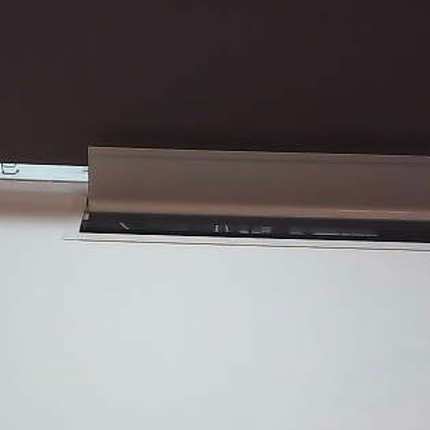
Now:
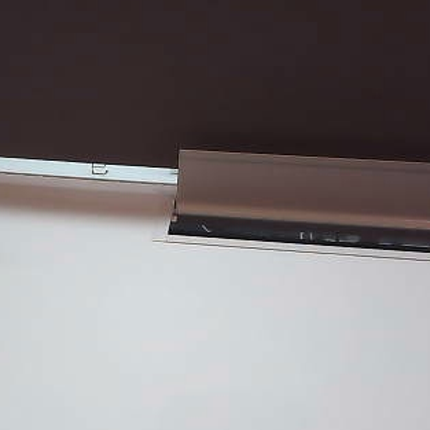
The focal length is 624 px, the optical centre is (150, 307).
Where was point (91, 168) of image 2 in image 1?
[1, 168]
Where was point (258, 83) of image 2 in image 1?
[165, 78]
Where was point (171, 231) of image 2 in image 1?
[83, 229]
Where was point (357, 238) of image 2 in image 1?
[270, 229]
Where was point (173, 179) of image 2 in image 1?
[84, 176]
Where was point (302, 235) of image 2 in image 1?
[217, 228]
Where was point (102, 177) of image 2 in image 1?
[12, 177]
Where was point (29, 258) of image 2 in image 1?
out of view
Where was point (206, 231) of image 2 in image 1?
[123, 228]
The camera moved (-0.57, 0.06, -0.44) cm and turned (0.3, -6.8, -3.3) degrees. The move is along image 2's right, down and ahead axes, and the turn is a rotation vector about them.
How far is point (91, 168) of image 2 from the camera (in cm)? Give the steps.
In image 1: (1, 168)
Lens distortion: small
Corrected for the turn = (1, 168) rotated by (-0.3, 6.8, 3.3) degrees = (85, 168)
Parallax in x = 85 - 91 = -6 px, too small to triangulate
Estimated depth ~ 69.2 cm
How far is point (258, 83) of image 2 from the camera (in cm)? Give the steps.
In image 1: (165, 78)
Lens distortion: small
Corrected for the turn = (165, 78) rotated by (-0.3, 6.8, 3.3) degrees = (253, 83)
Parallax in x = 253 - 258 = -5 px, too small to triangulate
Estimated depth ~ 60.7 cm
